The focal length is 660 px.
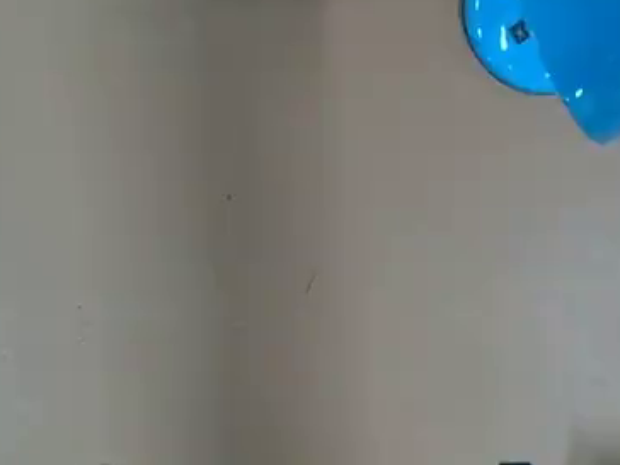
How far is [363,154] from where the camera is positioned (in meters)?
0.552

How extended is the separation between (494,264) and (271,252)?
0.191m

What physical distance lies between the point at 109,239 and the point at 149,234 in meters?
0.033

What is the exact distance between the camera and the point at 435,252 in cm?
55.8

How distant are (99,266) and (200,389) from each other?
0.437 ft

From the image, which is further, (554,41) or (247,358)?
(247,358)

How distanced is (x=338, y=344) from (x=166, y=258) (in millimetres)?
162

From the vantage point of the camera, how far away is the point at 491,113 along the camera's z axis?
0.550 metres

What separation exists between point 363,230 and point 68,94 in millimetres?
266

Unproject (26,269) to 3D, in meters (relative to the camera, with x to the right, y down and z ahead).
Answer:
(-0.234, 0.031, 0.559)

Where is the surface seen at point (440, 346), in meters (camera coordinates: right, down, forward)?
(0.113, 0.099, 0.564)

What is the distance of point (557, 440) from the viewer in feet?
1.870

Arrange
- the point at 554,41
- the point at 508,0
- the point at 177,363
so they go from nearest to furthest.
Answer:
the point at 554,41, the point at 508,0, the point at 177,363

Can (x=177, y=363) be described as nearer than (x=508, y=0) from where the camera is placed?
No

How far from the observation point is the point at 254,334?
0.563m

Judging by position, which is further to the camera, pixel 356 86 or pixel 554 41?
pixel 356 86

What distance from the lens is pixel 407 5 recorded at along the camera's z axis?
0.544 metres

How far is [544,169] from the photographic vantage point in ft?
1.816

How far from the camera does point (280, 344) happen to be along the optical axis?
56.4 cm

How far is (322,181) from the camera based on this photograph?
1.818ft

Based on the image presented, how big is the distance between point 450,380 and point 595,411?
134 millimetres

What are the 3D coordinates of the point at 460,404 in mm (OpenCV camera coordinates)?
(132, 150, 568)

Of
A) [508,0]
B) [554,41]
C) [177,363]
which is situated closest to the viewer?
[554,41]
